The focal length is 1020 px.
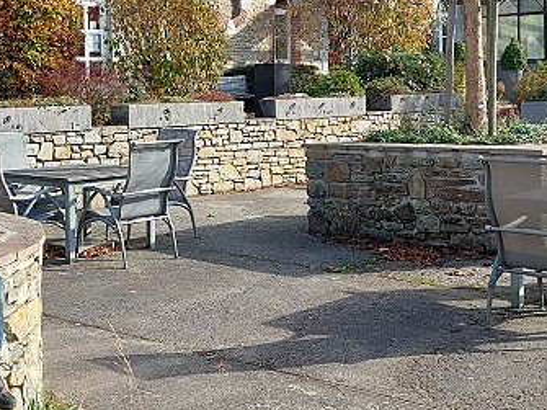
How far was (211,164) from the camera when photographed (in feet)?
44.1

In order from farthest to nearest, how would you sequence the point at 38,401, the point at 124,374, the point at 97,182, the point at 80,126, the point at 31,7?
the point at 31,7
the point at 80,126
the point at 97,182
the point at 124,374
the point at 38,401

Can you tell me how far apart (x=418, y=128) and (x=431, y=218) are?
56.2 inches

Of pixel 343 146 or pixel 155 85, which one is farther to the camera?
pixel 155 85

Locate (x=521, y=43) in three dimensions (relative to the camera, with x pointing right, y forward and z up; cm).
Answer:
(803, 3386, 529)

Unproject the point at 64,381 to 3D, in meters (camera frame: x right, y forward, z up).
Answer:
(-1.09, 5.34, -0.92)

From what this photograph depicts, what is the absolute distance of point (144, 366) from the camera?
5.65 m

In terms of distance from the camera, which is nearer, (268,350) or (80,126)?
(268,350)

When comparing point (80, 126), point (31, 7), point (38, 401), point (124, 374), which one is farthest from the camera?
point (31, 7)

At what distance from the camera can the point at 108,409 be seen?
4.94 m

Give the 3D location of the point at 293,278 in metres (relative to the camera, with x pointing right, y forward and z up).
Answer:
(0.14, 8.05, -0.56)

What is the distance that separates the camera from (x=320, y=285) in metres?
7.81

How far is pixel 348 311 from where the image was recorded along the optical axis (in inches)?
274

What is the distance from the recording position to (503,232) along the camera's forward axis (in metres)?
6.45

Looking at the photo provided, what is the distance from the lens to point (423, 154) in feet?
30.8

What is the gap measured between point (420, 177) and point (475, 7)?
83.6 inches

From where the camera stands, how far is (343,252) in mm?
9203

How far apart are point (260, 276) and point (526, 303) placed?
2012 mm

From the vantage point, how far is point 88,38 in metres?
21.5

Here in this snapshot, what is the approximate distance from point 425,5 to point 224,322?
59.8 feet

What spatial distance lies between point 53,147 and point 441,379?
7.04m

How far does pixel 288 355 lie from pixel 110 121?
707 centimetres

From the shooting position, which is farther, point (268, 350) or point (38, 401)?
point (268, 350)
